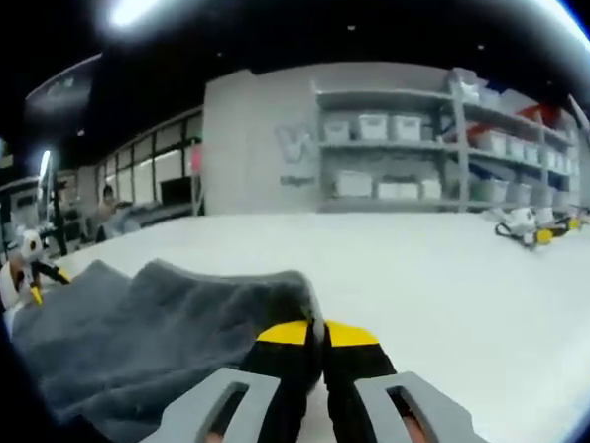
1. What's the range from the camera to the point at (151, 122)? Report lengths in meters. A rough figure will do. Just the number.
3.5
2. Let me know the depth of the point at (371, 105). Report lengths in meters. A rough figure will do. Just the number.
2.1
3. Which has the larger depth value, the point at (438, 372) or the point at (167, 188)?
point at (167, 188)
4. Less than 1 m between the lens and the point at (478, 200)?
no
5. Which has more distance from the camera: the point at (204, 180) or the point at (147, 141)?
point at (147, 141)
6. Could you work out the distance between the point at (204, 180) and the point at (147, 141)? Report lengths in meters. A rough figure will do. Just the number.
2.7
